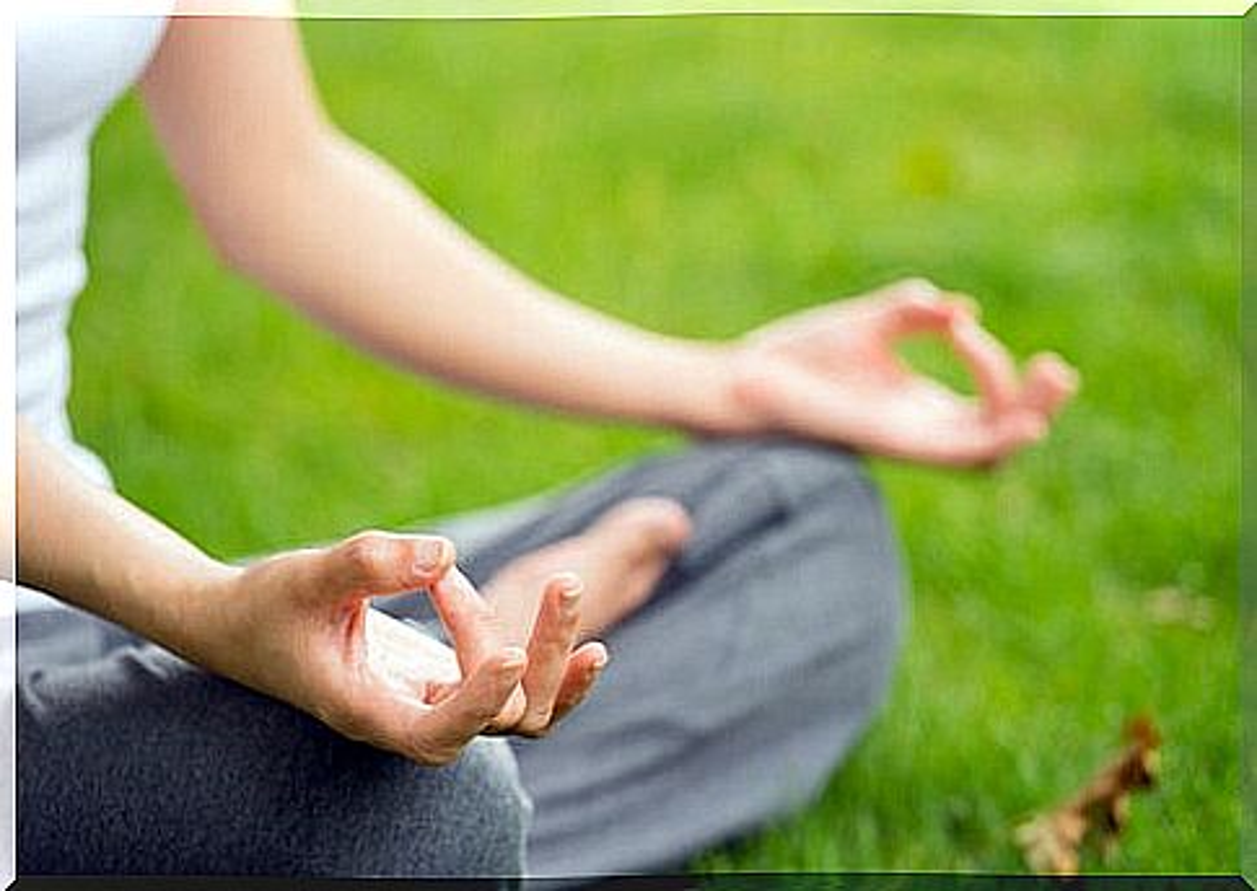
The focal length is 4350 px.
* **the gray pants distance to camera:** 2.41 m
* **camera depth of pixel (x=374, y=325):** 2.43 m
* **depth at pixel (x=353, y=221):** 2.40 m
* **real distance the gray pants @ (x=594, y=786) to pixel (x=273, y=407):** 0.92 m
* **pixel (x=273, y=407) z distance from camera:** 3.27 m
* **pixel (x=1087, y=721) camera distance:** 2.63 m
